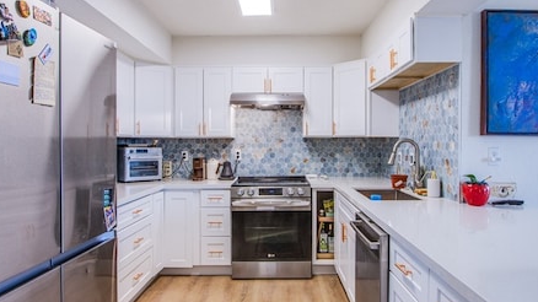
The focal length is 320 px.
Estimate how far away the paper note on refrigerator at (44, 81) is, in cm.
113.5
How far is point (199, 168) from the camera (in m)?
3.508
